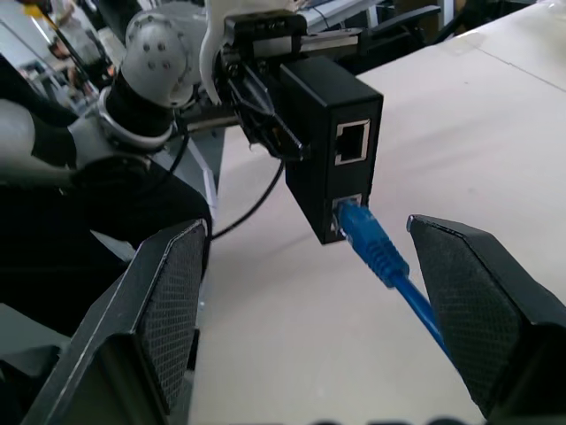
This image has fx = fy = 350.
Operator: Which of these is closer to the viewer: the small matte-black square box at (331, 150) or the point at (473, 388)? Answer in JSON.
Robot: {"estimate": "point at (473, 388)"}
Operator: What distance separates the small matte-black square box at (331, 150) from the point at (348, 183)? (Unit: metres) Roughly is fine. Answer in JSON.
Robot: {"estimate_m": 0.02}
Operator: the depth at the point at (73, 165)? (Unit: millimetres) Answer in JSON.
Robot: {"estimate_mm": 291}
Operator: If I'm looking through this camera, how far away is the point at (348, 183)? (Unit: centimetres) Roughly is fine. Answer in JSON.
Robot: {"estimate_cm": 14}
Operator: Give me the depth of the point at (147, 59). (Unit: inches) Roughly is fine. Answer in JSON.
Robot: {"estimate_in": 9}
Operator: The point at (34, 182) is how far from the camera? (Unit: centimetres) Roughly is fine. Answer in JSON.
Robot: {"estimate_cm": 29}
